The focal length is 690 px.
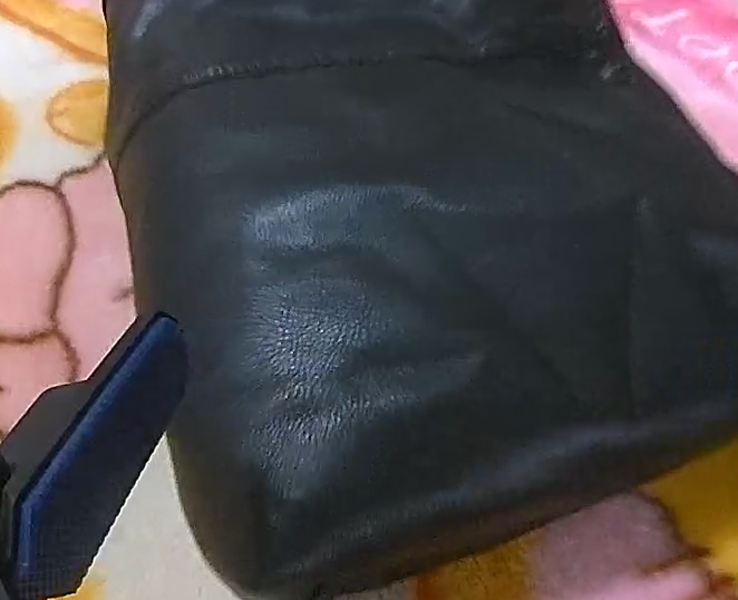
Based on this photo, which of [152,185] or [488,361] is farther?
[152,185]

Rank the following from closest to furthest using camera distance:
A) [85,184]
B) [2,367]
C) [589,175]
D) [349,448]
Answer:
[349,448] → [589,175] → [2,367] → [85,184]

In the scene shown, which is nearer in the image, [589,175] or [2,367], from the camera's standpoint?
[589,175]

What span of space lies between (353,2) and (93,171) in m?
0.156

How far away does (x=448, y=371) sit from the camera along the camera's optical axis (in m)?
0.158

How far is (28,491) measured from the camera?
76mm

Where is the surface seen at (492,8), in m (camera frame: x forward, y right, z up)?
(0.242, 0.046, 0.111)

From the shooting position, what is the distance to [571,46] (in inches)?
9.49

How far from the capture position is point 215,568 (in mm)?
148

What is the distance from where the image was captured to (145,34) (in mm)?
238

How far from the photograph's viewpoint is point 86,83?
346 mm

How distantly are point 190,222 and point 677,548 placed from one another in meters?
0.184

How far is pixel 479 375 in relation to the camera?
0.519ft

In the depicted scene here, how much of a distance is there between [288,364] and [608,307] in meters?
0.080

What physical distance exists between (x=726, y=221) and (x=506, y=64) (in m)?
0.098

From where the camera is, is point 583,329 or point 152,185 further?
point 152,185

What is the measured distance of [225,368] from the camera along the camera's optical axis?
0.160 metres

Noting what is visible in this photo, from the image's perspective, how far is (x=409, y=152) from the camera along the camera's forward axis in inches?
7.61

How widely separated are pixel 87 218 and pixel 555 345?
0.221 meters

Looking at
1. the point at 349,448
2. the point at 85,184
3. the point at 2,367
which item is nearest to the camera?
the point at 349,448

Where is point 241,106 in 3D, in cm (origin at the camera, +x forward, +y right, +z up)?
(20.5, -4.0, 5.8)

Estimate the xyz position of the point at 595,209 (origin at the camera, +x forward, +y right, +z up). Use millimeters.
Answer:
(181, 62, 24)

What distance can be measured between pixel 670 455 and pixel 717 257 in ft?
0.187
